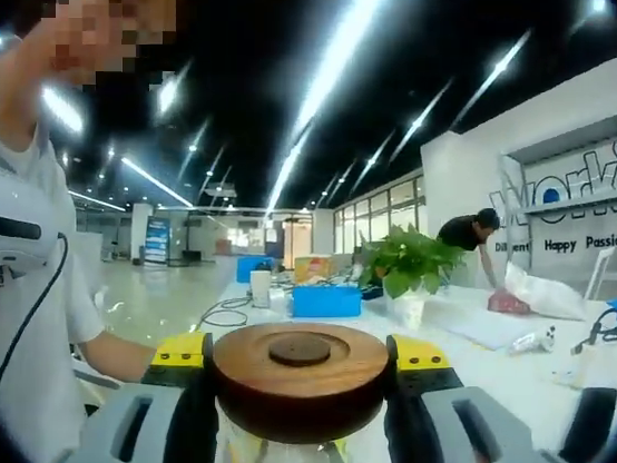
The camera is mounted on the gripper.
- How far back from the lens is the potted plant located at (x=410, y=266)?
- Its depth is about 69.5cm.
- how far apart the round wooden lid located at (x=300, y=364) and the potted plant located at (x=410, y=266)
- The distance is about 69.9cm.
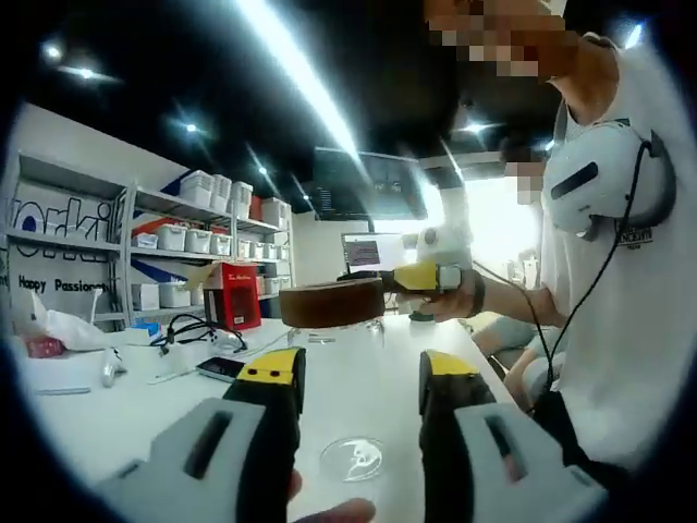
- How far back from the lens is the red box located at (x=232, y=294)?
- Its depth is about 75.5cm.
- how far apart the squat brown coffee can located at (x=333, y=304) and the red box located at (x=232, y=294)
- The distance is about 76.6cm.
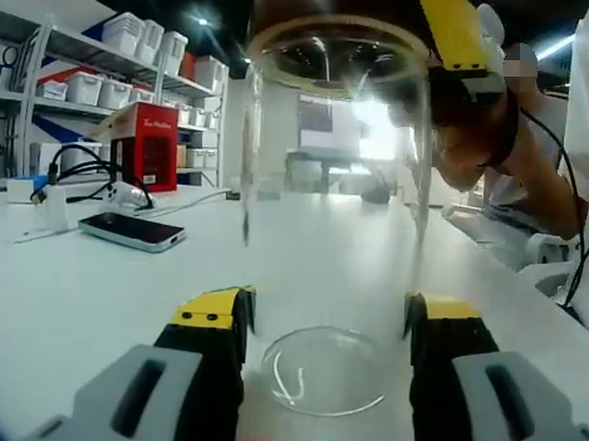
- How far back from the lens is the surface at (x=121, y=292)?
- Its depth is about 17.9cm.
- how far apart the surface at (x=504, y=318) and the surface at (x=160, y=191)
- The distance is about 84.3cm.
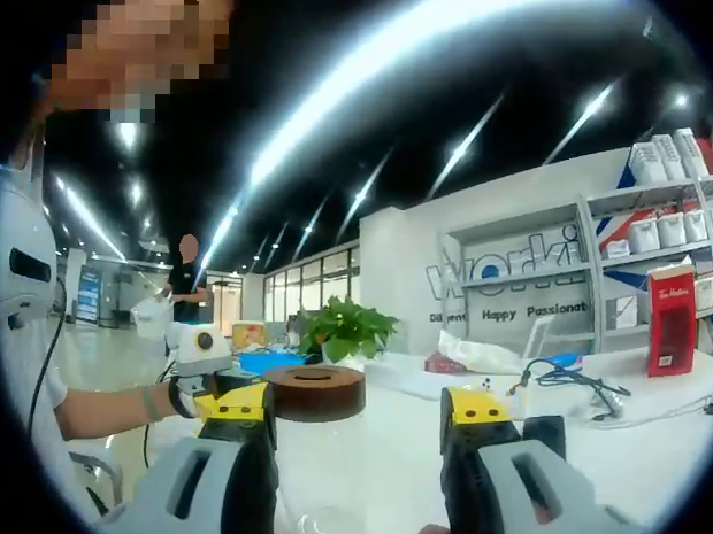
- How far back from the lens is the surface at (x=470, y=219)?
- Its depth is about 278.0cm.
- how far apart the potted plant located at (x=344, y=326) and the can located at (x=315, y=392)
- The distance is about 72.8cm.
